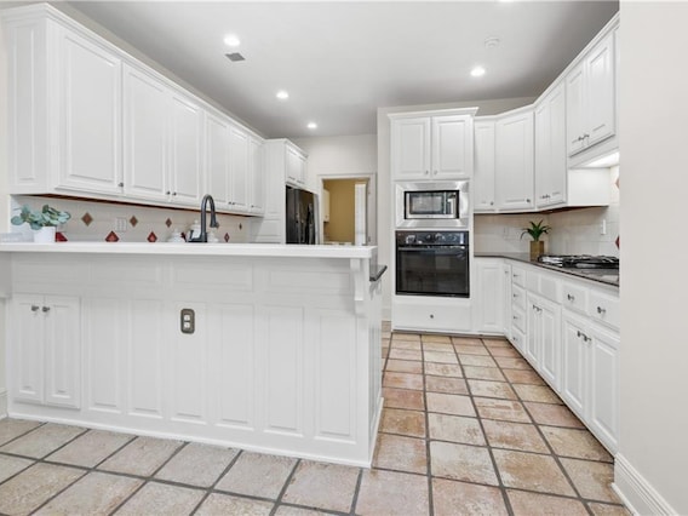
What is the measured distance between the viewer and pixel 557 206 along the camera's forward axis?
10.9 feet

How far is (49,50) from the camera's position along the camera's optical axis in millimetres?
2069

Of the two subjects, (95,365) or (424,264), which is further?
(424,264)

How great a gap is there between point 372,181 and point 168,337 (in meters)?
4.66

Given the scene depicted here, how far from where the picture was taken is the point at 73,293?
2042mm

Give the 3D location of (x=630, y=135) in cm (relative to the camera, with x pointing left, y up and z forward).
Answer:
(-114, 49, 155)

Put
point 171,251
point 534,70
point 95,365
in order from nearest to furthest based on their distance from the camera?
point 171,251
point 95,365
point 534,70

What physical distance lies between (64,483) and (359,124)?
16.8 ft

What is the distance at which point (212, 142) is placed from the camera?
3775 millimetres

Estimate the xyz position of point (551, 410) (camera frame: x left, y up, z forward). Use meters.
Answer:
(-1.29, -0.95, 2.39)

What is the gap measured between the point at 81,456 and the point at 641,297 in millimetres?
2559

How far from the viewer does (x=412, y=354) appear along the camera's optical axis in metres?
3.50

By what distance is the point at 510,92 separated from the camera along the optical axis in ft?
14.4

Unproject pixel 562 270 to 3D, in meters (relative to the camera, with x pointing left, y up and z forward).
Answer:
(-1.37, -0.08, 2.41)

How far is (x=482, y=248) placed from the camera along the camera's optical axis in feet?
15.3

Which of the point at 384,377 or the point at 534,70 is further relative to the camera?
the point at 534,70

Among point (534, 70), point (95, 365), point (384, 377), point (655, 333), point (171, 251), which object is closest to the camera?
point (655, 333)

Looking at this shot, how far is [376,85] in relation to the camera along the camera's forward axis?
4.12m

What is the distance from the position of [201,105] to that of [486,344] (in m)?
3.67

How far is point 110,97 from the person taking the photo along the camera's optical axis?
8.13 ft

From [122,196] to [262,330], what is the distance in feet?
5.23

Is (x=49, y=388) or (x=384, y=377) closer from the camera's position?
(x=49, y=388)

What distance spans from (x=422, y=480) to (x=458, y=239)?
2.81 m
